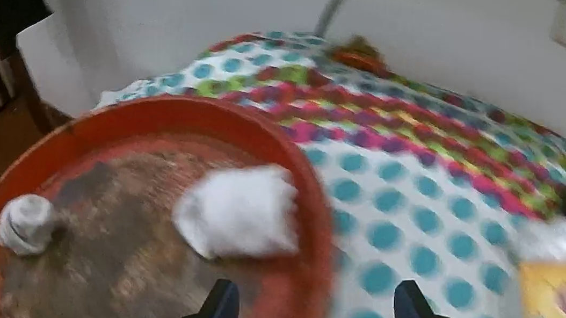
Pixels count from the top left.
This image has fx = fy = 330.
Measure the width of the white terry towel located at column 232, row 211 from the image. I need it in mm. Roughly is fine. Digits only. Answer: 53
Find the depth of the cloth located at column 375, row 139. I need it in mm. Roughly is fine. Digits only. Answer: 306
